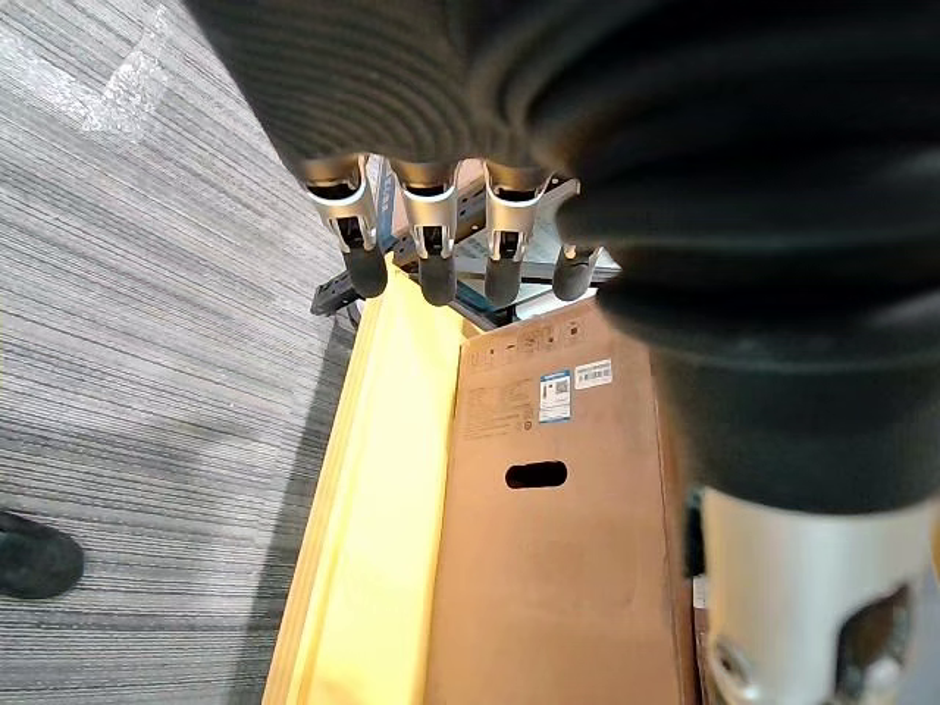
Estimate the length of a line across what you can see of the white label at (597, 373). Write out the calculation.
Real size ≈ 4.3 cm
Edges: (574, 378), (612, 370)
Apparent size = √((612 - 574)² + (378 - 370)²) = 39 px
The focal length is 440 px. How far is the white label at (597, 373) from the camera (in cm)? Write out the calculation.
Depth = focal length × real size / apparent size = 440 × 4.3 / 39 = 48.5 cm
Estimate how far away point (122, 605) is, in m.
0.464
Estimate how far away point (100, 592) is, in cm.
45.3
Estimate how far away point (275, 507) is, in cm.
60.0
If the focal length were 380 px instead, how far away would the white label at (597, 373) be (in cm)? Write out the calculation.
Depth = focal length × real size / apparent size = 380 × 4.3 / 39 = 41.9 cm
